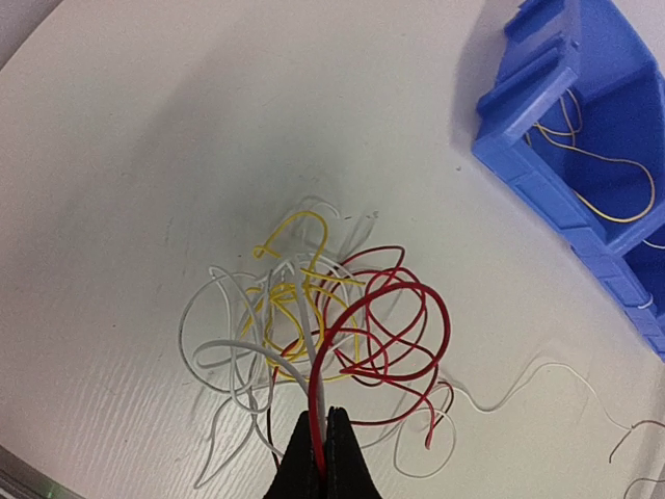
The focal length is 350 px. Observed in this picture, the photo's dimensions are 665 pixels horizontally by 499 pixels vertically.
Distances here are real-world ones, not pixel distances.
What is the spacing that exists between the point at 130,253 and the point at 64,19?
19.3 centimetres

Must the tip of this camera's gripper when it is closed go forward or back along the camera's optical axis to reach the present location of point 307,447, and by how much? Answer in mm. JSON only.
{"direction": "back", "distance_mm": 21}

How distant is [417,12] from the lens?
267mm

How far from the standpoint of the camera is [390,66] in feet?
0.82

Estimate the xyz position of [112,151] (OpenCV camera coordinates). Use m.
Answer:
(-0.128, -0.057, 0.186)

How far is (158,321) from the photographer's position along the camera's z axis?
18.5 cm

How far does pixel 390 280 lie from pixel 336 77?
0.480 feet

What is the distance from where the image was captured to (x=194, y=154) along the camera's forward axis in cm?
20.1

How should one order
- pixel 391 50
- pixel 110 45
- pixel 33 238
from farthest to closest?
1. pixel 391 50
2. pixel 110 45
3. pixel 33 238

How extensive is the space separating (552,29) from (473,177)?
145mm

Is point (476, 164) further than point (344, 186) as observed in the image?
Yes

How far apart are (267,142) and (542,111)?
17.7cm

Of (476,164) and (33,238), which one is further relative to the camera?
(476,164)

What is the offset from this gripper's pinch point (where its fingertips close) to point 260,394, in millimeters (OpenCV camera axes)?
(-37, 37, 104)

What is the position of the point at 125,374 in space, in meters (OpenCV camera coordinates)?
(-0.115, 0.076, 0.175)

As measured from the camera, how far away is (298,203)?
21.6 centimetres

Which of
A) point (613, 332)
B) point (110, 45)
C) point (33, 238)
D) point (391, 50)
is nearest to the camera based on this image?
point (33, 238)

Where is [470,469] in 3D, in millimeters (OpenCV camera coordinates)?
(122, 185, 233)

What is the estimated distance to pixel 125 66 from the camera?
192 mm

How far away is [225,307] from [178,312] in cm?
2.8

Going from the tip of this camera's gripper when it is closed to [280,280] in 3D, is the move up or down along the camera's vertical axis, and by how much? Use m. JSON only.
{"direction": "up", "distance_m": 0.032}

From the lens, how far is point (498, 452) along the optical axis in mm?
243

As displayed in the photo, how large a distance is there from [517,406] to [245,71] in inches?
13.42

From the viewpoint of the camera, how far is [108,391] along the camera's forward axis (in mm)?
171

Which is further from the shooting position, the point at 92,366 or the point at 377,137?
the point at 377,137

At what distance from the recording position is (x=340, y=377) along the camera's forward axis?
0.21 metres

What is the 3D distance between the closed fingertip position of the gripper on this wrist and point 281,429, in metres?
0.12
